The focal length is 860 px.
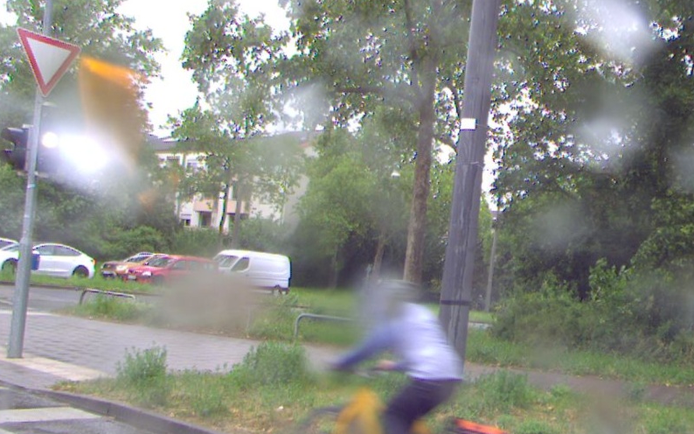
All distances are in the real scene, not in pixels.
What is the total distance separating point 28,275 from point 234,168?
26356mm

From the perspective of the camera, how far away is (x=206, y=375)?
10.1 m

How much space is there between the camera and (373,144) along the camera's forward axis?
6698cm

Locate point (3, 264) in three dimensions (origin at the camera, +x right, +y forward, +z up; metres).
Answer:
(-12.16, 33.68, -1.77)

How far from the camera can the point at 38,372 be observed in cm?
1088

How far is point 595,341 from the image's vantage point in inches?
706

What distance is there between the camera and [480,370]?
527 centimetres

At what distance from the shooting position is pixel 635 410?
8.60 m

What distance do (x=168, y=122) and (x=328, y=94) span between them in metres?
37.1

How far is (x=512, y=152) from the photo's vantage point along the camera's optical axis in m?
30.2

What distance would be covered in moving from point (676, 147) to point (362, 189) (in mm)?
40990

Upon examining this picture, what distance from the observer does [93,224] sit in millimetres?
62957

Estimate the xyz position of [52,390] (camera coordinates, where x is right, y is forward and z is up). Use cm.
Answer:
(-306, 962, -179)

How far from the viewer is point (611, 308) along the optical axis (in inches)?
738

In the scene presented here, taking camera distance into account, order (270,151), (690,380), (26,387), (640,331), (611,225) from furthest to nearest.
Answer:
(270,151)
(611,225)
(640,331)
(690,380)
(26,387)

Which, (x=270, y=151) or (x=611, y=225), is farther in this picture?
(x=270, y=151)

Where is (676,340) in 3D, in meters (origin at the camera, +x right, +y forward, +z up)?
(6.45, 16.00, -2.29)

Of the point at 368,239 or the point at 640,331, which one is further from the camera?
the point at 368,239

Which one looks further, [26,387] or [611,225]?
[611,225]

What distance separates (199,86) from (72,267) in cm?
1693

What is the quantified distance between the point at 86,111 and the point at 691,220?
33.8m

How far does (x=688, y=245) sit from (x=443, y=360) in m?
12.5

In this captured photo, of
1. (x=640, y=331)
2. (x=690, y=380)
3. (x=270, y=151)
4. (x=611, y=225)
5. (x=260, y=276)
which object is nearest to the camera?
(x=690, y=380)
